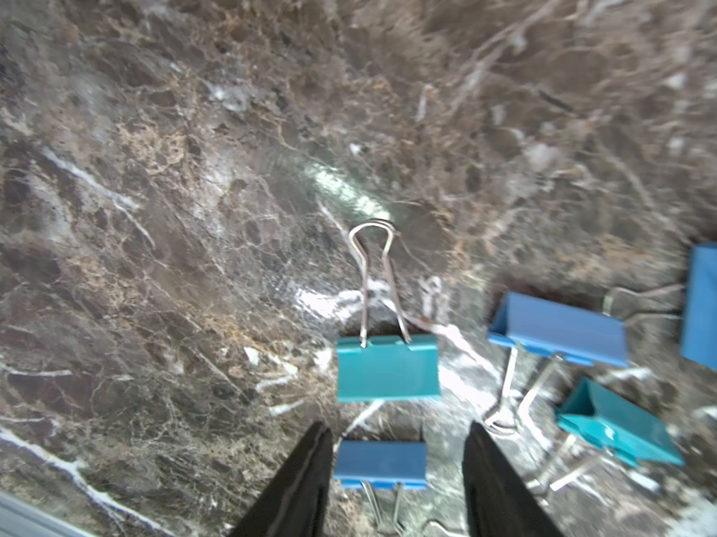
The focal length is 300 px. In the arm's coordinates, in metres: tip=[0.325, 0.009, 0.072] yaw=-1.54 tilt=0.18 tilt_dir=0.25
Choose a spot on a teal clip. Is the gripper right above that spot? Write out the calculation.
Teal clip: at (389, 366)
Where the gripper would land: (400, 347)
Offset right in the image ~ -0.005 m
Offset up in the image ~ -0.008 m
Image right, in the arm's axes = (cos(yaw), sin(yaw)) = (cos(-1.54), sin(-1.54)) = (0.031, -1.000)
Image up, in the arm's axes = (-sin(yaw), cos(yaw)) = (1.000, 0.031)
Move = offset right * image right + offset up * image up = -0.005 * (0.031, -1.000) + (-0.008) * (1.000, 0.031) = (-0.008, 0.005) m
Target = tip + move = (0.325, 0.009) + (-0.008, 0.005) = (0.317, 0.014) m
Length of the move = sqrt((-0.008)**2 + 0.005**2) = 0.009 m
Lined up (within 0.02 m)? 0.009 < 0.02, so yes
